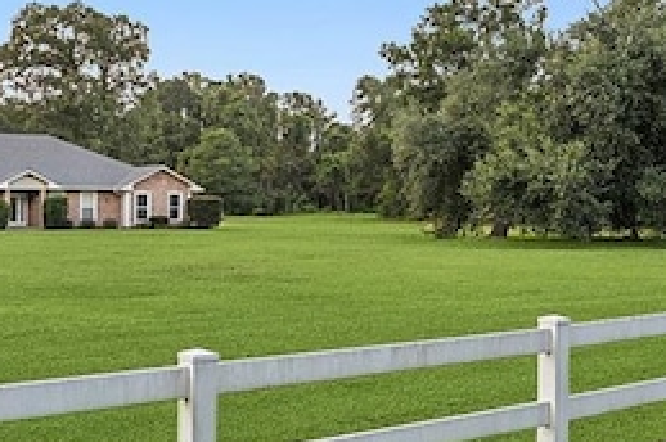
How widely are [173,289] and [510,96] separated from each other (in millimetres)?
30111

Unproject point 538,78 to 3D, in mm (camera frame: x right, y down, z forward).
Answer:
(8547, -5981, 48183)

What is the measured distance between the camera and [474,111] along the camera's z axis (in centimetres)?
4872

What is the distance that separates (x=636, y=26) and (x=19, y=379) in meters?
38.3

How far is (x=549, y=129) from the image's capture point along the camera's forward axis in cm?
4458

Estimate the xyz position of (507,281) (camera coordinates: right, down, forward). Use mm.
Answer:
(3592, 1236, 24049)

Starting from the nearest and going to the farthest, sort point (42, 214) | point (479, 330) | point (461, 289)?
point (479, 330), point (461, 289), point (42, 214)

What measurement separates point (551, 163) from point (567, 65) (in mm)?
4938

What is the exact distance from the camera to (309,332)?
1509 centimetres

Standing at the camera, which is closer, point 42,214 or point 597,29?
point 597,29

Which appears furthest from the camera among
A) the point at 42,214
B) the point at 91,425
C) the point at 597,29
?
the point at 42,214

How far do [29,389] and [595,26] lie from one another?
45.4 metres

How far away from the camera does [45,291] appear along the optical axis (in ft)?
69.3

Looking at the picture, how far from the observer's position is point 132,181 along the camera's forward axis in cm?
6407

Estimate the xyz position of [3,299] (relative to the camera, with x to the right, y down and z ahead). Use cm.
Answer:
(-575, 137, 1967)

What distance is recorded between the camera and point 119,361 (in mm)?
12627

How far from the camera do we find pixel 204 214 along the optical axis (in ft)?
206

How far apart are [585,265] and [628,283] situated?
552 centimetres

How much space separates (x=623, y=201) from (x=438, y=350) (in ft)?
131

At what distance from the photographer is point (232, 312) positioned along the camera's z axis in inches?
696

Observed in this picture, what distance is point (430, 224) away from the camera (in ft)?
182

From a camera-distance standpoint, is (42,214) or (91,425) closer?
(91,425)

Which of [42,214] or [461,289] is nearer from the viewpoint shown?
[461,289]
